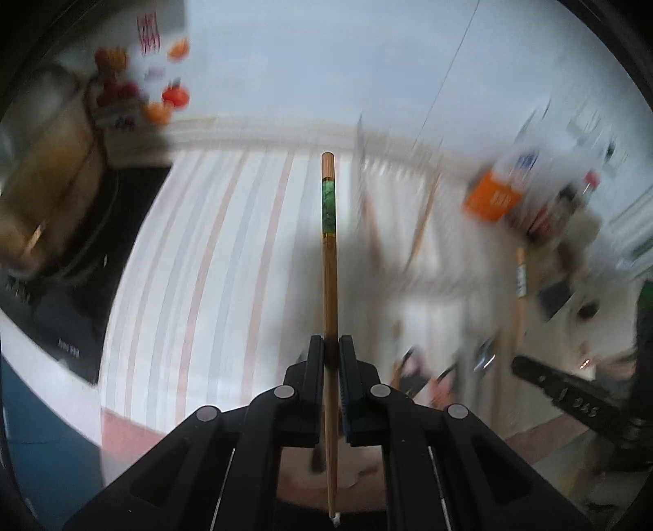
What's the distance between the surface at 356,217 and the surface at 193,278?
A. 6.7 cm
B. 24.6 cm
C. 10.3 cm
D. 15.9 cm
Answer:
B
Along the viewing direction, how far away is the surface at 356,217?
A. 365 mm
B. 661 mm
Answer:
A
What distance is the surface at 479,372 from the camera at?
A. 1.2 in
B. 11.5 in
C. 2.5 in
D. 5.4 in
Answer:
B
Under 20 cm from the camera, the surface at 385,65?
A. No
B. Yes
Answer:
A
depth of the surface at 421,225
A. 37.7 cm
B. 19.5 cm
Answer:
A
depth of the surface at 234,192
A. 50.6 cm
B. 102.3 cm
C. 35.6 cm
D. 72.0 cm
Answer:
C
